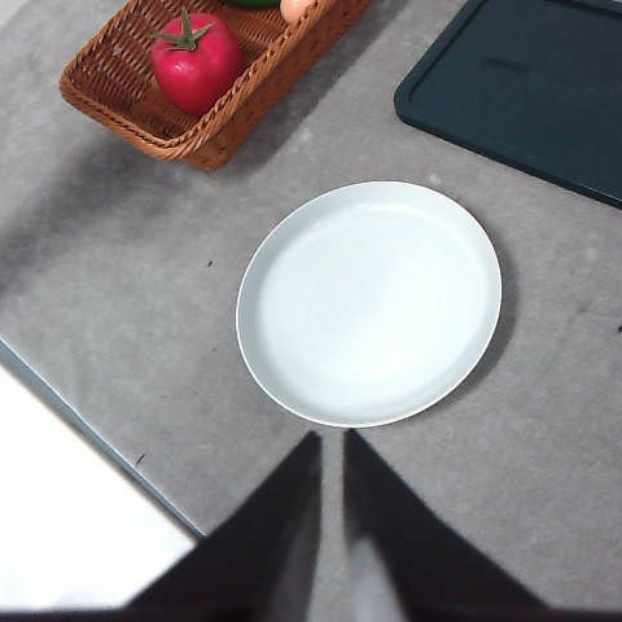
**Question:** To centre the tomato at pixel (197, 55) by trimming the frame, which side should I trim, right or left? Format: JSON
**Answer:** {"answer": "right"}

**Question:** Would a gripper entering from the right border of the photo reach the tomato at pixel (197, 55) sooner than one entering from the left border? Format: JSON
**Answer:** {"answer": "no"}

